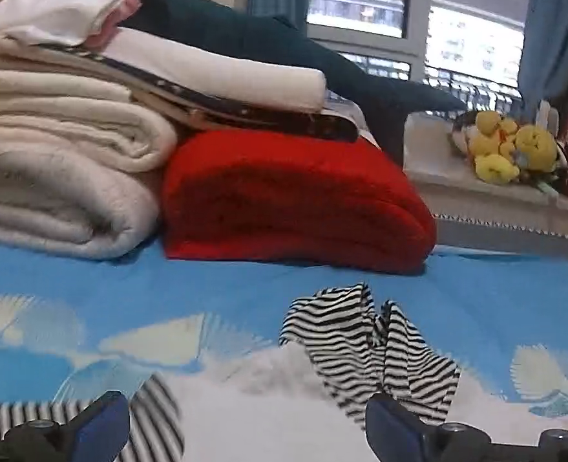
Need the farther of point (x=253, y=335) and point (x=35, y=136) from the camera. point (x=35, y=136)
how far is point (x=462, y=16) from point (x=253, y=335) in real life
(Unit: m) around 2.179 m
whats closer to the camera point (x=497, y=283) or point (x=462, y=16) point (x=497, y=283)
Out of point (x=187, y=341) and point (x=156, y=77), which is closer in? point (x=187, y=341)
